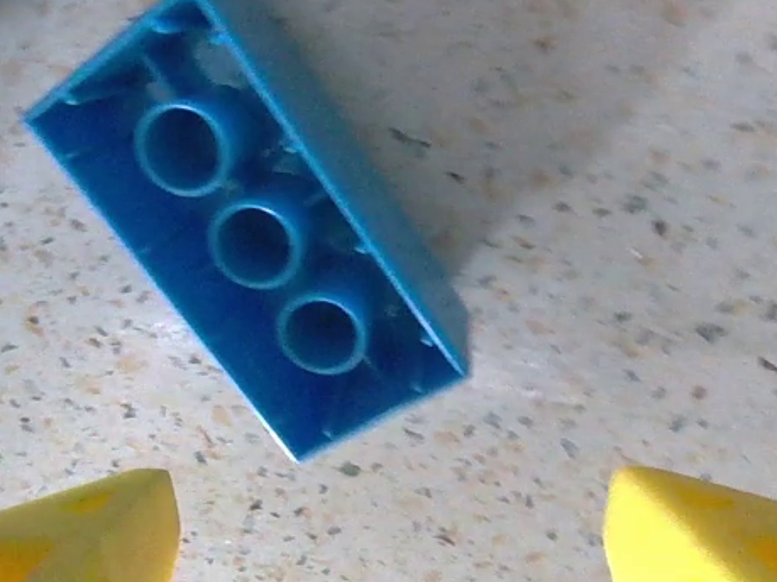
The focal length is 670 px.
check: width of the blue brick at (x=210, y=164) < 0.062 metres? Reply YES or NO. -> YES.
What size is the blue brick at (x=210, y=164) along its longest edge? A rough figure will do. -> 0.07 metres.
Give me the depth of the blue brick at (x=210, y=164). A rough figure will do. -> 0.10 metres.
